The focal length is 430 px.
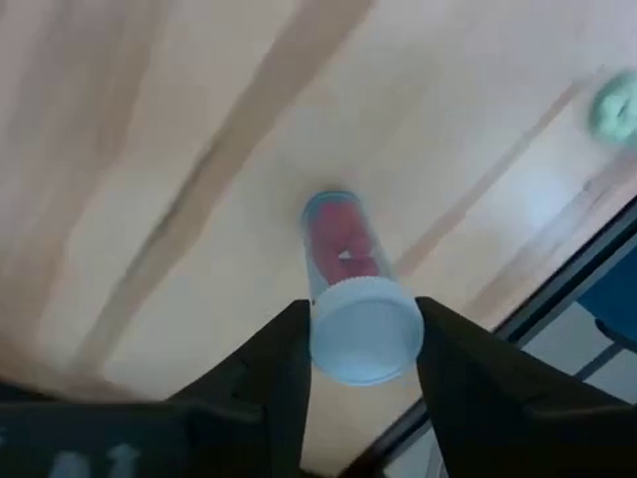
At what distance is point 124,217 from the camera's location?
0.455 ft

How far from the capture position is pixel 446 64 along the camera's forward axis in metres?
0.131

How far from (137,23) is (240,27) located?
0.027 meters

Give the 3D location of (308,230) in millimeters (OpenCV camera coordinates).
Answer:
(-3, -3, 135)

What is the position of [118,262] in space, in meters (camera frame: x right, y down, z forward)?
(-0.068, 0.008, 0.146)

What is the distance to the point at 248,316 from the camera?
167 millimetres

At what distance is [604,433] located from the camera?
0.135 ft

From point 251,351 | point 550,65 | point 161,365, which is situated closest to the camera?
point 251,351

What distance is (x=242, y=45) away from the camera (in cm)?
12.0

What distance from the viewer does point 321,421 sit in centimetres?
20.5

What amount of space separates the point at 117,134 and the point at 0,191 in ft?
0.132

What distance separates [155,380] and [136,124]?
0.345ft

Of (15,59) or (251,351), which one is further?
(15,59)

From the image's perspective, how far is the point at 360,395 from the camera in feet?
0.660

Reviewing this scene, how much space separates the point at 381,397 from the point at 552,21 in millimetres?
166

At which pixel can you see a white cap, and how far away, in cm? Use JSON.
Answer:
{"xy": [357, 299], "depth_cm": 9.3}

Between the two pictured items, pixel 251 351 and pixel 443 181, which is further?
pixel 443 181

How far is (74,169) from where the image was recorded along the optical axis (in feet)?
0.423
